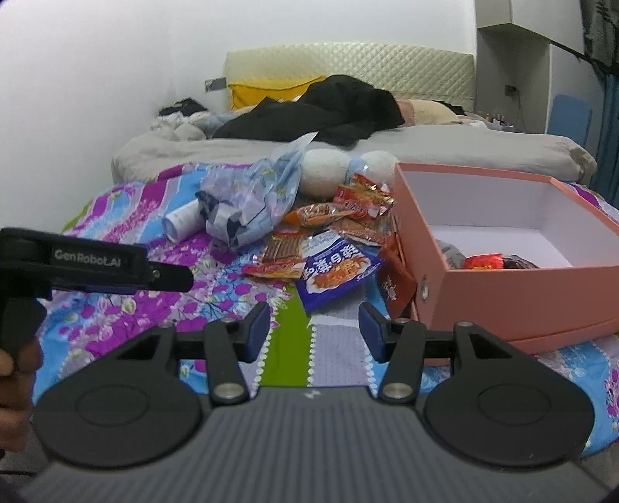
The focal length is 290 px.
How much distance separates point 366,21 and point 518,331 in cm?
213.2

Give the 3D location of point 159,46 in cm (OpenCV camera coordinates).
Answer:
(-112.9, -140.7, 151.9)

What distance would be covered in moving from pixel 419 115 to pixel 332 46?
975mm

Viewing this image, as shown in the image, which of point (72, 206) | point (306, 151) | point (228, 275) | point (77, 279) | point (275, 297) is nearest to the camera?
point (77, 279)

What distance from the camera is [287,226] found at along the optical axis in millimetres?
515

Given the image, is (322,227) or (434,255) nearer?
(434,255)

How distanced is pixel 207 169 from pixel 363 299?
54.3 cm

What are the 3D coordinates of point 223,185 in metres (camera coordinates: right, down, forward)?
(-0.162, -0.096, 0.492)

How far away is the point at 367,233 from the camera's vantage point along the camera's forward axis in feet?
1.49

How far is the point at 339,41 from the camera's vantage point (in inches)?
65.91

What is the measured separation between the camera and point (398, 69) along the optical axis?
5.500 feet

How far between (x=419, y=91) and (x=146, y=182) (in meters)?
1.81

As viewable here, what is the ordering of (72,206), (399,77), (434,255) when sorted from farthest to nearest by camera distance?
(399,77) > (72,206) > (434,255)

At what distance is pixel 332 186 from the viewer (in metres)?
0.54

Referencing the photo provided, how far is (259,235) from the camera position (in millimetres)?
452

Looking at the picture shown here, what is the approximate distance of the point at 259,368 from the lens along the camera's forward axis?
25.8 cm

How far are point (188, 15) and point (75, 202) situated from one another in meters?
1.65

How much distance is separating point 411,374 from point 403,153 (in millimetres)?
718

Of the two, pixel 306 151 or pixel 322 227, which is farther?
pixel 306 151

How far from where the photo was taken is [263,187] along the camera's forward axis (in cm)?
54.5

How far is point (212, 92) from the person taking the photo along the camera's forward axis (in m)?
1.91

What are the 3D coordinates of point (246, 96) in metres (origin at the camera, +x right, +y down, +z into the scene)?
(-0.448, -0.949, 1.702)

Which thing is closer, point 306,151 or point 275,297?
point 275,297
